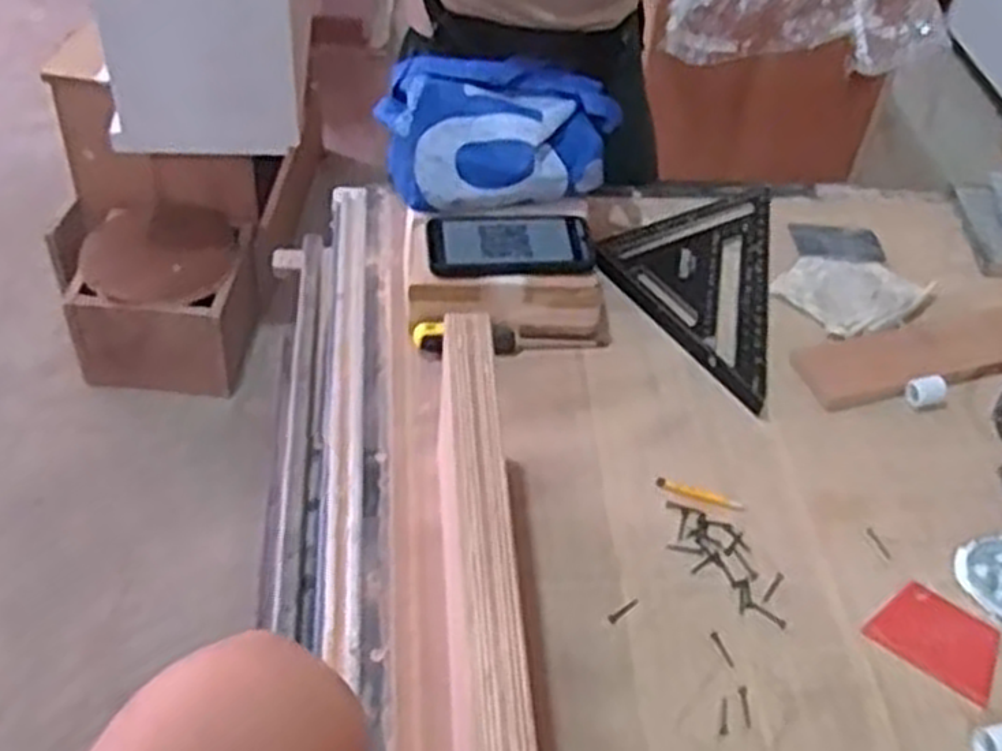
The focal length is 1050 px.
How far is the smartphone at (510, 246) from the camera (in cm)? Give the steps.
Edge pixels: (427, 247), (591, 245)
Physical span across the line of sight ~ 17.6 cm
Apparent span = sqrt((591 - 427)**2 + (247 - 245)**2) = 164 px
Distance from the camera = focal length * physical span / apparent span = 1050 * 17.6 / 164 = 112.7 cm
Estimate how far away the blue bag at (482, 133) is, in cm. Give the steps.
Edge pixels: (373, 114), (622, 115)
Physical span across the line of sight ~ 28.5 cm
Apparent span = sqrt((622 - 373)**2 + (115 - 114)**2) = 249 px
Distance from the camera = focal length * physical span / apparent span = 1050 * 28.5 / 249 = 120.2 cm
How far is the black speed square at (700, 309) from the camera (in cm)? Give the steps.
Edge pixels: (754, 193), (754, 414)
Physical span across the line of sight ~ 26.1 cm
Apparent span = 414 - 193 = 221 px
Distance from the camera = focal length * physical span / apparent span = 1050 * 26.1 / 221 = 124.0 cm
